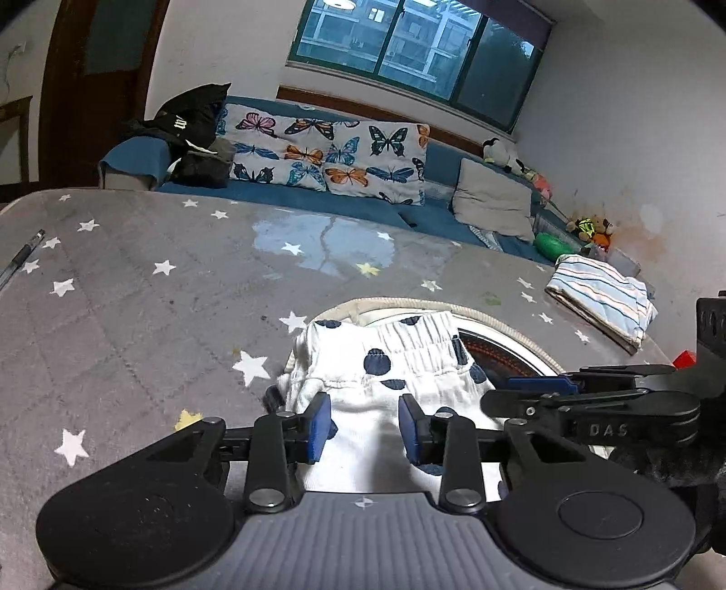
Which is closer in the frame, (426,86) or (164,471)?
(164,471)

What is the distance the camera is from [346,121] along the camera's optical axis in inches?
61.65

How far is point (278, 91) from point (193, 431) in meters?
2.229

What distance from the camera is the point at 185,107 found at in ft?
4.076

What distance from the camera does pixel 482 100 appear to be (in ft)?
7.824

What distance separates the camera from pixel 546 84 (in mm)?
2103

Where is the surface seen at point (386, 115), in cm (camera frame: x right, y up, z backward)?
(14.9, 143.0, -208.0)

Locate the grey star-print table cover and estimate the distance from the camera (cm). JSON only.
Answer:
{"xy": [136, 295], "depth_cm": 22.6}

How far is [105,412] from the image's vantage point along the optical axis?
0.483ft

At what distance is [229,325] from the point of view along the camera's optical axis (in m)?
0.237

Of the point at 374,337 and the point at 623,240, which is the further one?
the point at 623,240

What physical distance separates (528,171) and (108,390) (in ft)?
8.783

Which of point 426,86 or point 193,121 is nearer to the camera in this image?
point 193,121

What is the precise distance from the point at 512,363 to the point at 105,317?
14.30 inches

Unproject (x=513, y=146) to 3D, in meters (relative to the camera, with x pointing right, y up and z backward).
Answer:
(1.352, 1.573, -2.591)

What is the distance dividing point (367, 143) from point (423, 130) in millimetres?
338

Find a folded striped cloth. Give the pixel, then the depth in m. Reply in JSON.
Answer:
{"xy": [599, 300], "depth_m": 0.472}

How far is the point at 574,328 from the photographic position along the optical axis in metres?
0.425

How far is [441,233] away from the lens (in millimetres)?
1570

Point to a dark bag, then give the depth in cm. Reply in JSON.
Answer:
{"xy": [195, 132], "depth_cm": 113.4}
